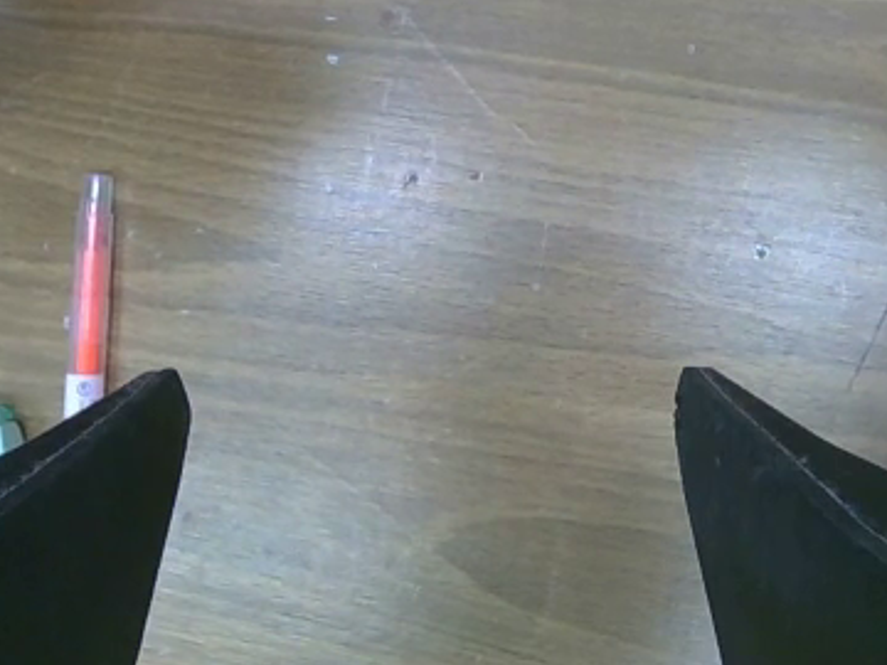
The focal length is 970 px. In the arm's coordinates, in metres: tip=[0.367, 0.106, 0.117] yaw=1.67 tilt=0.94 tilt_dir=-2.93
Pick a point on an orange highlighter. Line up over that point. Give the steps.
Orange highlighter: at (94, 230)
Where the gripper would land: (504, 364)
Offset right in the image ≈ -0.110 m
Offset up in the image ≈ 0.037 m
Image right, in the arm's axes = (cos(yaw), sin(yaw)) = (cos(1.67), sin(1.67)) = (-0.099, 0.995)
Image up, in the arm's axes = (-sin(yaw), cos(yaw)) = (-0.995, -0.099)
Move = offset right × image right + offset up × image up = -0.110 × (-0.099, 0.995) + 0.037 × (-0.995, -0.099) = (-0.026, -0.113) m
New position = tip + move = (0.367, 0.106) + (-0.026, -0.113) = (0.341, -0.007) m
Distance to move = √((-0.026)² + (-0.113)²) = 0.116 m
Lined up to begin with (within 0.02 m)? 0.116 ≥ 0.02, so no
